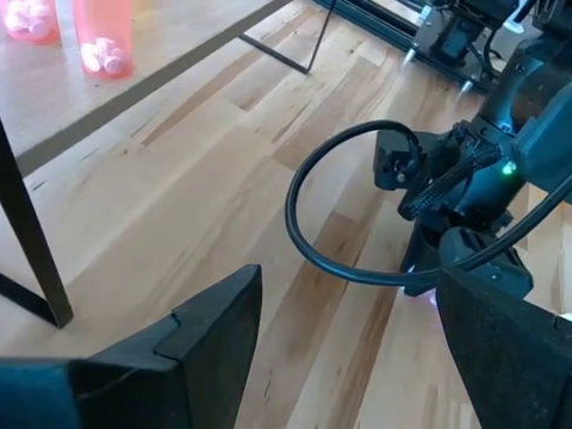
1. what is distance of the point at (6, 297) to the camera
0.265 m
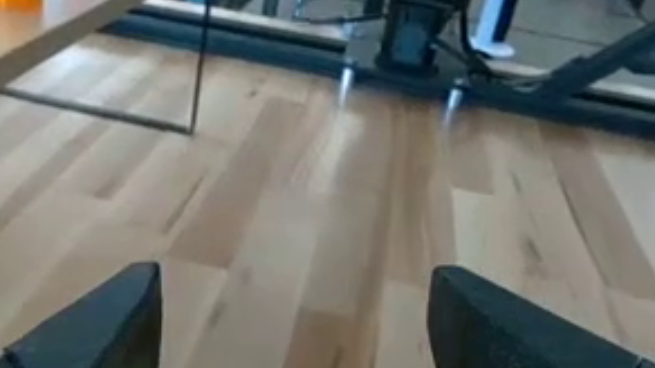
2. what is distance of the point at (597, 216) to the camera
0.562 m
